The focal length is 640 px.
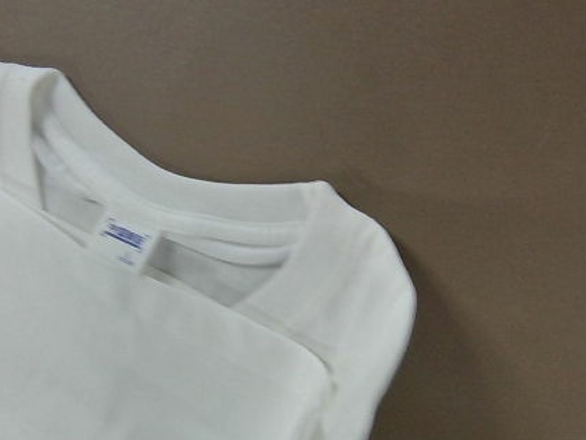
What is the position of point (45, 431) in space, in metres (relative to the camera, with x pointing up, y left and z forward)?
(-0.109, 0.128, 0.320)

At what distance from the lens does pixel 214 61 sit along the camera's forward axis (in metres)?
0.299

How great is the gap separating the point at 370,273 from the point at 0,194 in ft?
0.631

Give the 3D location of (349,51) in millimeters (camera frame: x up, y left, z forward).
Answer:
(73, -24, 284)

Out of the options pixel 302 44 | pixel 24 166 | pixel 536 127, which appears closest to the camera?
pixel 536 127

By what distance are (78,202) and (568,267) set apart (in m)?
0.227

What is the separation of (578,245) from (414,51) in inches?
4.10

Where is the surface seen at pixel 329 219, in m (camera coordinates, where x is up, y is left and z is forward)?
(0.000, -0.016, 0.286)

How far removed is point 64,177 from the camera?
317 millimetres

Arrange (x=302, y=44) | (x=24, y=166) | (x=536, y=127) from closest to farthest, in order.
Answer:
(x=536, y=127)
(x=302, y=44)
(x=24, y=166)

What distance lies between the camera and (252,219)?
0.294 m

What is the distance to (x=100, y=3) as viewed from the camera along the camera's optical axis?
31.2 centimetres

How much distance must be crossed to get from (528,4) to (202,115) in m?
0.146

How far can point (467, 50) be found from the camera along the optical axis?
0.894 feet

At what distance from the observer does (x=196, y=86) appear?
0.301 metres

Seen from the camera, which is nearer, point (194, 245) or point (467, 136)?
point (467, 136)

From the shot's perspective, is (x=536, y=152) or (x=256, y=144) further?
(x=256, y=144)

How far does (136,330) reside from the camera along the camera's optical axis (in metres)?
0.309

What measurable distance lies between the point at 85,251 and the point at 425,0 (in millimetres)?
196

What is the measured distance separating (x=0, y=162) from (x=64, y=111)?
0.145ft

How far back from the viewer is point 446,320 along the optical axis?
276 millimetres

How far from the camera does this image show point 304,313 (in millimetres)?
289
